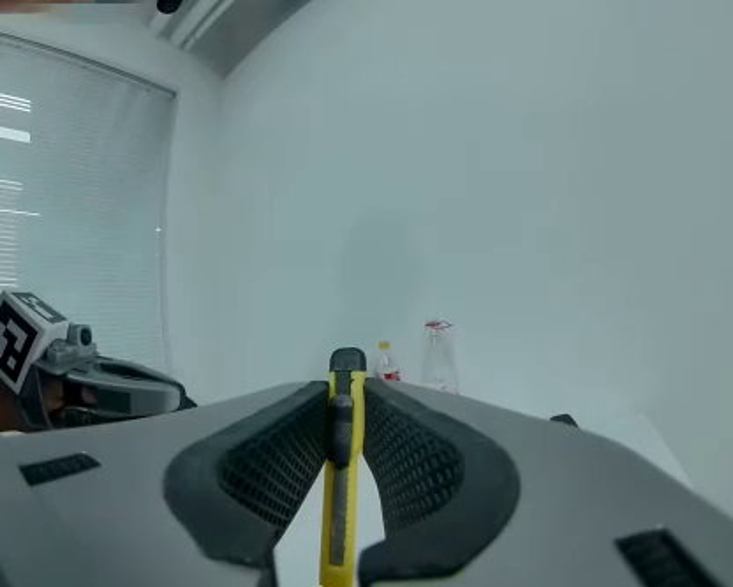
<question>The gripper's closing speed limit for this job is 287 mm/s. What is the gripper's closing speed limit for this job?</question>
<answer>287 mm/s</answer>
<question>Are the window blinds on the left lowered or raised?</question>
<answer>The window blinds are lowered.</answer>
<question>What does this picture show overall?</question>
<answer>A gripper with black textured fingers holds a yellow utility knife in a white-walled room, with bottles in the background and a window with blinds on the left.</answer>
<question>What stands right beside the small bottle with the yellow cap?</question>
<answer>A clear, transparent container</answer>
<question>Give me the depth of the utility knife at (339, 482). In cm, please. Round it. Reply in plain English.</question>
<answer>The camera depth at the utility knife at (339, 482) is 11 cm.</answer>
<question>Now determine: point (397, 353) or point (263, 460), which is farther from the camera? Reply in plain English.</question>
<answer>From the camera's viewpoint, the farther of point (397, 353) and point (263, 460) is point (397, 353).</answer>
